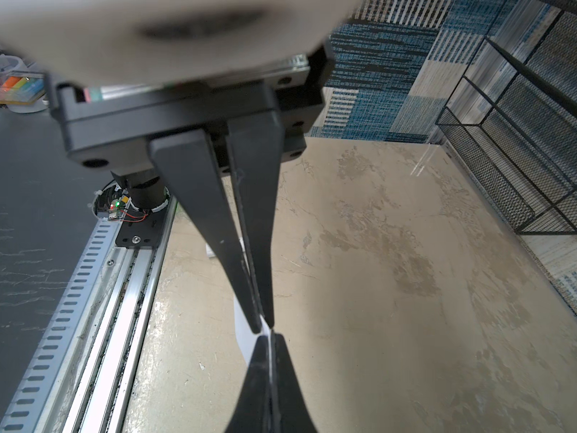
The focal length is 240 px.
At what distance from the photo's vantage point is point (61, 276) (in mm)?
351

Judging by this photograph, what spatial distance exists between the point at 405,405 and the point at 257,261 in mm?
364

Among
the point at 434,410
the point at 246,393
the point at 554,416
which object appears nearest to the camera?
the point at 246,393

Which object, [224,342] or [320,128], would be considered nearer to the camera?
[224,342]

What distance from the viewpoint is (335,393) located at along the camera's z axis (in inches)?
13.01

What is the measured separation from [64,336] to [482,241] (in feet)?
2.465

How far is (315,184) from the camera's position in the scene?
56.6 centimetres

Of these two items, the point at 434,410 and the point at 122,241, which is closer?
the point at 434,410

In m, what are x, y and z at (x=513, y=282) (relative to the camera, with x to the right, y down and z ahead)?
(0.416, 0.115, 0.489)

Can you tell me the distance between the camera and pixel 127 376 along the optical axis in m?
0.300

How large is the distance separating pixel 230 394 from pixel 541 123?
0.759m

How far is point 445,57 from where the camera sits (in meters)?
0.639

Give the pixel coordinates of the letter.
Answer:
(246, 337)

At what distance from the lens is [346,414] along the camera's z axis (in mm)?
319

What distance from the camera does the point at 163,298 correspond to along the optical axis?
36.2 cm

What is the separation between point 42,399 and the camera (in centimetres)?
27.0

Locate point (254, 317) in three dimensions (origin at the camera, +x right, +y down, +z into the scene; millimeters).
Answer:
(-15, 39, 100)

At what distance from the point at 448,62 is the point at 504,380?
0.652m
